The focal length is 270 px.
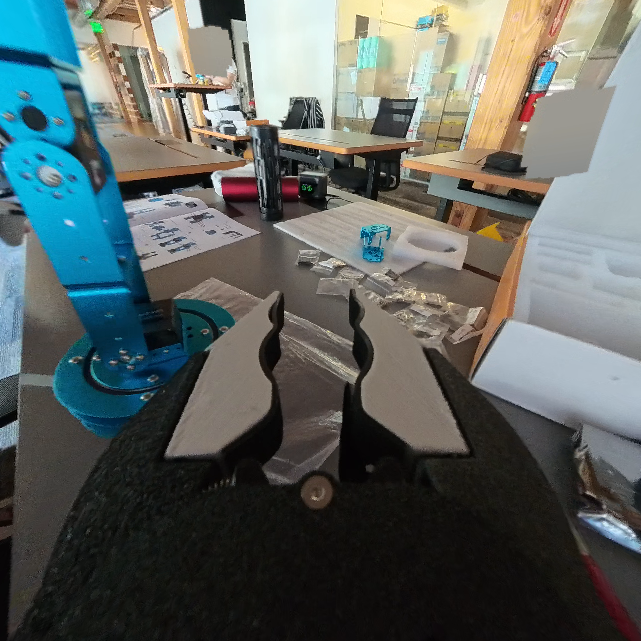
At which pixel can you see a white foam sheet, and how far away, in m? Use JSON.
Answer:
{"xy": [329, 222], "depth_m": 0.607}

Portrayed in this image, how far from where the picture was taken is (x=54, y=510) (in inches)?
7.28

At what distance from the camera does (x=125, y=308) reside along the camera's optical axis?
0.495 feet

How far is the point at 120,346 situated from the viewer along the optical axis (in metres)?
0.164

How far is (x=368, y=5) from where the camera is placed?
379.8 centimetres

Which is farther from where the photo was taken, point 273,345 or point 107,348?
point 107,348

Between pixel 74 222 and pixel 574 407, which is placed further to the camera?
pixel 574 407

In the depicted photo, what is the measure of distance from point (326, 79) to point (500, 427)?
6.208 metres

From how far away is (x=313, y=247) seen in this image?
518mm

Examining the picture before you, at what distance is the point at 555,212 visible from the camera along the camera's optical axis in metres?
0.370

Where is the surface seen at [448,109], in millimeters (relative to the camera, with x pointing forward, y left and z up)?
(3585, -1711, 2810)

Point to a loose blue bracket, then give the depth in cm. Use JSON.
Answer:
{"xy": [373, 255], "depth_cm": 47.9}

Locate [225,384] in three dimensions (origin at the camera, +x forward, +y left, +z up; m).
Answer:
(0.079, 0.028, -0.019)

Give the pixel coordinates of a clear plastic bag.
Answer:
(312, 350)

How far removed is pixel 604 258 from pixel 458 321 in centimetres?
20.8

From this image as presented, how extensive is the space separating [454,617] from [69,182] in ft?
0.575

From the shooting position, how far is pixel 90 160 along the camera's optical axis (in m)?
0.124

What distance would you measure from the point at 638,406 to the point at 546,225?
0.965 ft

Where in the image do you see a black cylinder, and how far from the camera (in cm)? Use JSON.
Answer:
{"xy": [266, 173], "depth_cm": 57.0}

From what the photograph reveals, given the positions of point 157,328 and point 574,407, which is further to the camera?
point 574,407

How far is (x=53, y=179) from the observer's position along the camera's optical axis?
110 millimetres
